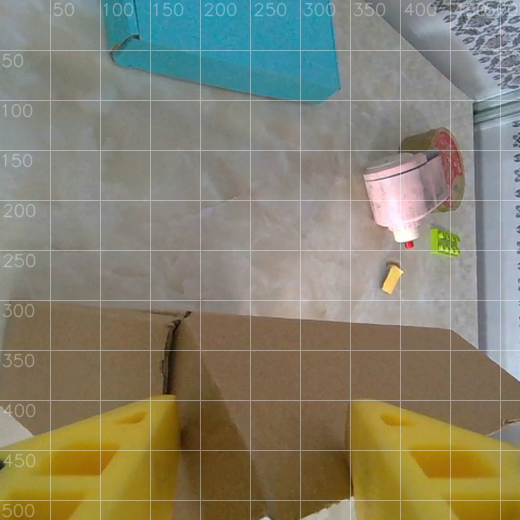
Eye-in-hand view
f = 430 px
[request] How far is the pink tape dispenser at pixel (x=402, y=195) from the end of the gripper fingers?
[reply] 354 millimetres.
